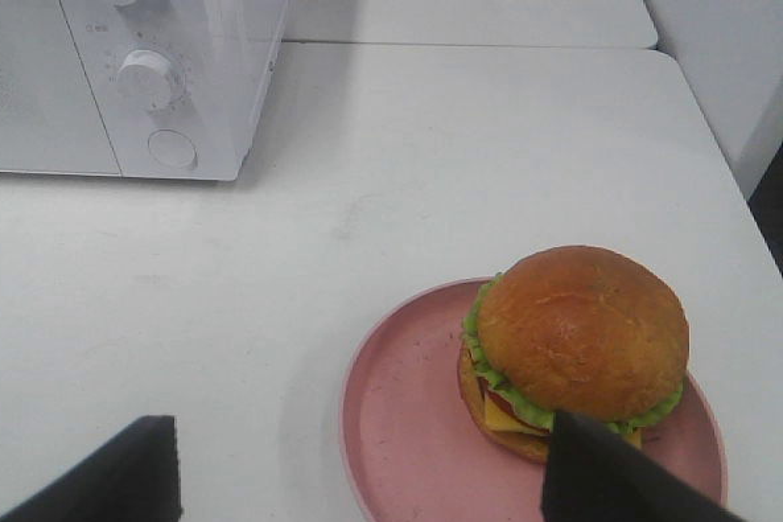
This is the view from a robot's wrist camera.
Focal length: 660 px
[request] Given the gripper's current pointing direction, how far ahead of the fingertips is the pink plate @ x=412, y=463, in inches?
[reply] ~8.5 inches
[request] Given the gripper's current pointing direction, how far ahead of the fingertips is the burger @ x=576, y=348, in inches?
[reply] ~7.3 inches
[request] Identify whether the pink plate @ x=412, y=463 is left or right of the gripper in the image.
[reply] right
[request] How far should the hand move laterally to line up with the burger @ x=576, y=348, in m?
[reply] right 0.108 metres
